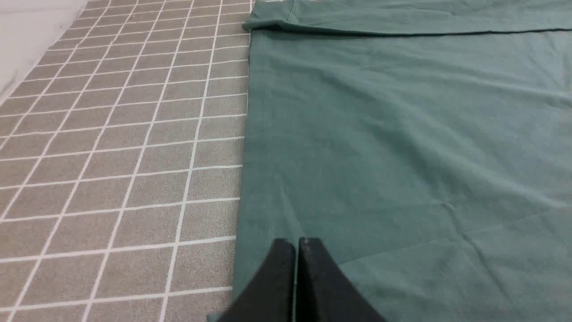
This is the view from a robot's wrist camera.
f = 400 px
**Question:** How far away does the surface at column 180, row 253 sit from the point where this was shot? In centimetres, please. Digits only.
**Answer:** 27.7

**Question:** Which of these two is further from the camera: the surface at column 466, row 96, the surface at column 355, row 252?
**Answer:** surface at column 466, row 96

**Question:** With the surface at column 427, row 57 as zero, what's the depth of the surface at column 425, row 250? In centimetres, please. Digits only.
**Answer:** -17.2

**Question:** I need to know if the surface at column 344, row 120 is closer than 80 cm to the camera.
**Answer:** yes

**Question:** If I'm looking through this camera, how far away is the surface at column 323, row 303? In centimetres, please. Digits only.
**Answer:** 8.0

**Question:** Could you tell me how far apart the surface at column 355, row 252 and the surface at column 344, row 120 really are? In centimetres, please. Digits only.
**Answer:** 14.9

